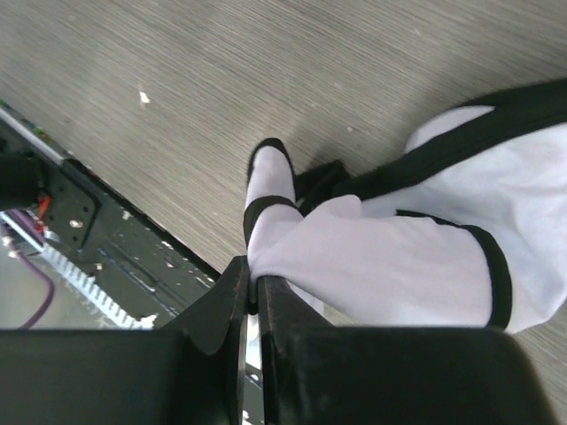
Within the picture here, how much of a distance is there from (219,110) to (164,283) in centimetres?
18.4

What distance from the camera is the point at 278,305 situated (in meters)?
0.09

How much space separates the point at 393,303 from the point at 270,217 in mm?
58

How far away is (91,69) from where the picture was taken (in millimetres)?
373

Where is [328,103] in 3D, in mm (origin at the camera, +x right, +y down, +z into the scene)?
(34, -84, 297)

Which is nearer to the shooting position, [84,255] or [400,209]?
[400,209]

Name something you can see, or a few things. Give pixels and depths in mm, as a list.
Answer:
- white underwear (384, 266): 152 mm

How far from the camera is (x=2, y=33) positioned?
16.03 inches

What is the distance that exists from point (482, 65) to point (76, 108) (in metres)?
0.37

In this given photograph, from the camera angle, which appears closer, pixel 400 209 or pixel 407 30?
pixel 400 209

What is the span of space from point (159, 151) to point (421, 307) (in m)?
0.29

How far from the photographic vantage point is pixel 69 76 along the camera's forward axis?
38.4 cm

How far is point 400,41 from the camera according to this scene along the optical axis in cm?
27.2

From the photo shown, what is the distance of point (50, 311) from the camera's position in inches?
18.06

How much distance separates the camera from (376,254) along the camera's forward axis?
15.3 cm

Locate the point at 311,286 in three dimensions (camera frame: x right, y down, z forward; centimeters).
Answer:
(0.9, 2.5, 12.9)

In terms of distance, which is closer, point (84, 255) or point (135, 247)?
point (135, 247)

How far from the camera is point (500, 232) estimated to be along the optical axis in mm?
209
